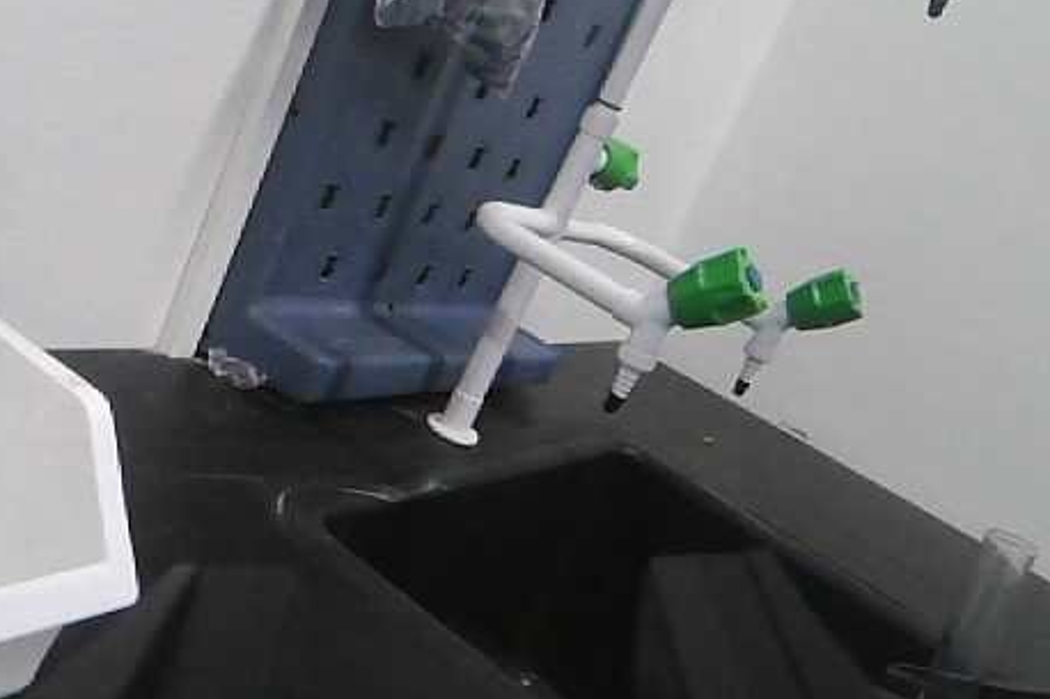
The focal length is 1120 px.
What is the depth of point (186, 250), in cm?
77.7
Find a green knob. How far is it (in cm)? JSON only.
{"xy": [718, 289], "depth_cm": 65.4}
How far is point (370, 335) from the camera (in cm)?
87.5
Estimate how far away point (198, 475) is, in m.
0.652
